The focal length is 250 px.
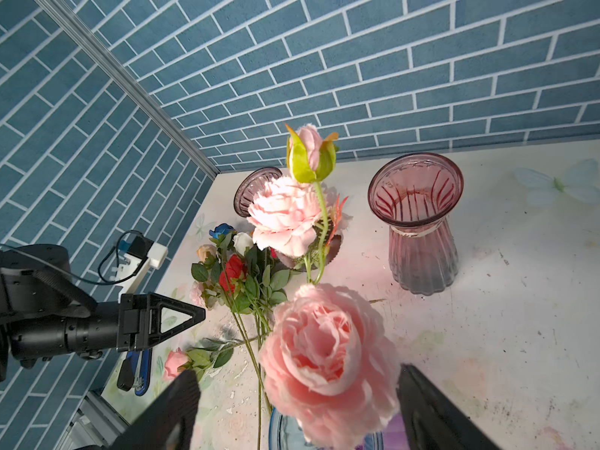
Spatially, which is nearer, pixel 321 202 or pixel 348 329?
pixel 348 329

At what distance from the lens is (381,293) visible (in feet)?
1.532

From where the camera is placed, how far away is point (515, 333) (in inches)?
14.16

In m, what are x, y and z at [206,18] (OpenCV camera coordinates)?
(-0.188, -0.386, 0.519)

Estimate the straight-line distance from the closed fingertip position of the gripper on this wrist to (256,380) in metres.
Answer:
0.459

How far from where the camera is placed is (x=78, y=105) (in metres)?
0.636

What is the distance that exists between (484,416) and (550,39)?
1.658ft

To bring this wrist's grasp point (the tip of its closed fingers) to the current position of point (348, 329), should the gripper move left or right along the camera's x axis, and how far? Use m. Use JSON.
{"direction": "right", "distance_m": 0.026}

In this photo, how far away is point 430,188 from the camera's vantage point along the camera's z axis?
0.314 metres

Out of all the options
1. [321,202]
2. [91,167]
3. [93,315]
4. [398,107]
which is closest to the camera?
[321,202]

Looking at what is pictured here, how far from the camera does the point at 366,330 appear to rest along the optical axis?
117 millimetres

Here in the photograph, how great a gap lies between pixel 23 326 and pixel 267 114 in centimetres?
59.2

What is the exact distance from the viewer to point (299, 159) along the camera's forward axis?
147 millimetres

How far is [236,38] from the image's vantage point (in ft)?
1.745

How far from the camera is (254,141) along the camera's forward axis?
0.779 m

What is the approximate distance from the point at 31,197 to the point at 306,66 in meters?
0.673

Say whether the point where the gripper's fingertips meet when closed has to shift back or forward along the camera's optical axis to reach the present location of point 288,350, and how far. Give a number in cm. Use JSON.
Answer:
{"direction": "forward", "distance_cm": 2.4}

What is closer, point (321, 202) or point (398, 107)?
point (321, 202)

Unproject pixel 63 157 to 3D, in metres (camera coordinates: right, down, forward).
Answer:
(-0.580, -0.155, 0.612)

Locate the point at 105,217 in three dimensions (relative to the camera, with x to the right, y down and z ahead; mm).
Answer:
(-540, -19, 689)

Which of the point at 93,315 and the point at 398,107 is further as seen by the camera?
the point at 398,107

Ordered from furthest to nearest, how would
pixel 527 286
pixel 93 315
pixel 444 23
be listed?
pixel 444 23 → pixel 527 286 → pixel 93 315

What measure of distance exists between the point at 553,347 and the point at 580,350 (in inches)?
1.03

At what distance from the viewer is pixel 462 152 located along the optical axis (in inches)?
21.35

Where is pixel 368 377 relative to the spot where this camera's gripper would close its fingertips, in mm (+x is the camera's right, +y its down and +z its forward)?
(33, 9, 18)

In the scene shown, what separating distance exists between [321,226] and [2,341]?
340mm

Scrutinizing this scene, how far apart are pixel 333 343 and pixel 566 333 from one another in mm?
410
